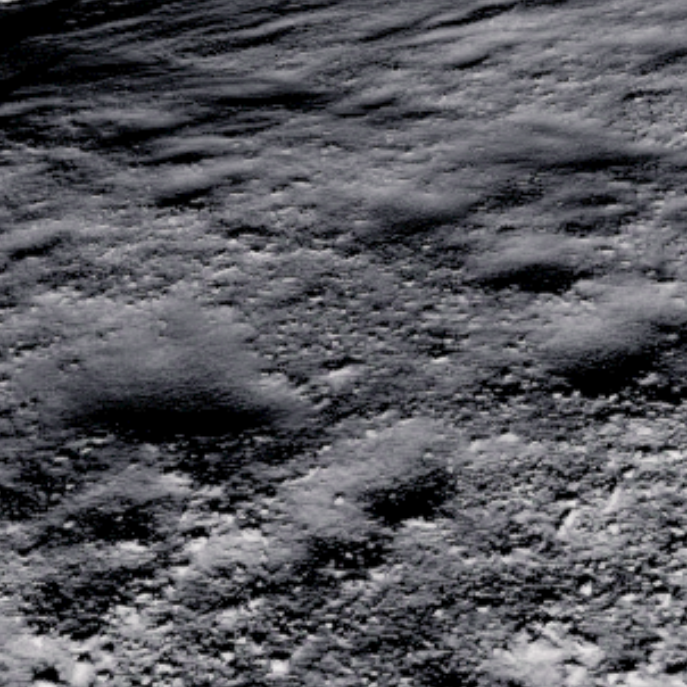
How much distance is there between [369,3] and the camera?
11809mm

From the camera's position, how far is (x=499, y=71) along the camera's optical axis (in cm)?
830

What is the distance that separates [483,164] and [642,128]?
1460 mm

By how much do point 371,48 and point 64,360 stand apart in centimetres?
696

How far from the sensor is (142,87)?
32.2 ft

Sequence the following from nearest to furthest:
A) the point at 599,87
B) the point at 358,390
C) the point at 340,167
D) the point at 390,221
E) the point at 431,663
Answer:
the point at 431,663 < the point at 358,390 < the point at 390,221 < the point at 340,167 < the point at 599,87

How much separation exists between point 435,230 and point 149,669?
12.2ft

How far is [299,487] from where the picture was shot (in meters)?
3.52

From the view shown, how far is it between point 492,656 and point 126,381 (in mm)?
2639

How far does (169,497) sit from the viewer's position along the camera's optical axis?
140 inches

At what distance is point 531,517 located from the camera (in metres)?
3.28

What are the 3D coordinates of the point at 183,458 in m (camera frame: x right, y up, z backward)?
(-0.85, -0.60, -3.77)

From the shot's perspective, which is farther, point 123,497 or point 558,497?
point 123,497

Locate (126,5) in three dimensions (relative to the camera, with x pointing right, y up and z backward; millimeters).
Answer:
(-5231, 8100, -16971)

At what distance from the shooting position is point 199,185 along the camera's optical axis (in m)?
6.72

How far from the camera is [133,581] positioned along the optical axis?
3214mm

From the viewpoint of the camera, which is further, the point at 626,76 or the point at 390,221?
the point at 626,76

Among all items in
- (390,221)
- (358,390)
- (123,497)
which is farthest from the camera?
(390,221)

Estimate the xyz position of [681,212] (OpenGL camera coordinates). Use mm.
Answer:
(2375, 934, -5344)

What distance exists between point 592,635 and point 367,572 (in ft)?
2.95

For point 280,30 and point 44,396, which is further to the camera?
point 280,30

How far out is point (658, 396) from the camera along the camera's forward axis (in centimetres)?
379

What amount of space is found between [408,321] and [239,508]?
5.59 feet
